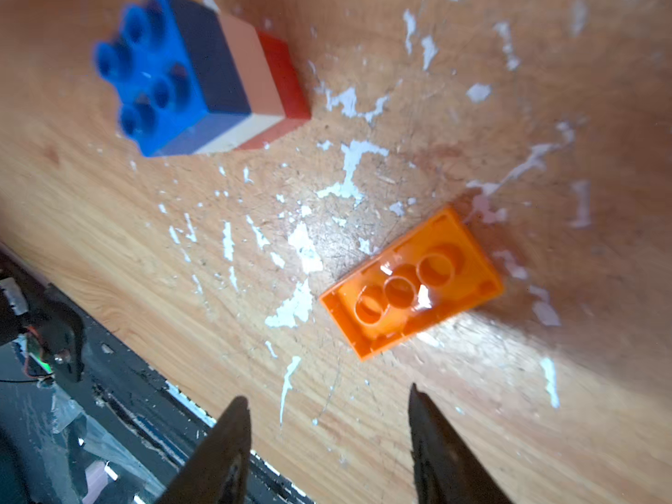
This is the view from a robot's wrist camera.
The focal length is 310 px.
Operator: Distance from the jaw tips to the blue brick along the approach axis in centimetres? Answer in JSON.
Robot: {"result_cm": 2.8}
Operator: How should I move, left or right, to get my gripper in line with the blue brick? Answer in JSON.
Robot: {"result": "left"}
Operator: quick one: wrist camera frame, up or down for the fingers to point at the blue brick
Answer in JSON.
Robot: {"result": "up"}
